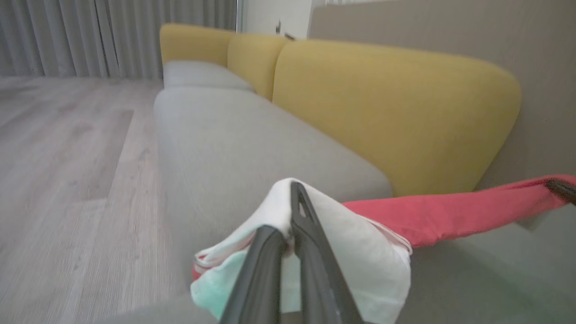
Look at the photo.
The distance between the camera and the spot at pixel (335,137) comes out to 0.89 m.
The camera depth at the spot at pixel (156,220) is 0.80 m.
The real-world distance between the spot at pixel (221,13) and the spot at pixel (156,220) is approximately 3.01 m.
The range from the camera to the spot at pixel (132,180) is 0.98 m.
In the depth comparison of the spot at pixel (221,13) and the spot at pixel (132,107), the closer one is the spot at pixel (132,107).
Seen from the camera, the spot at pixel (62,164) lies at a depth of 1.00 m.
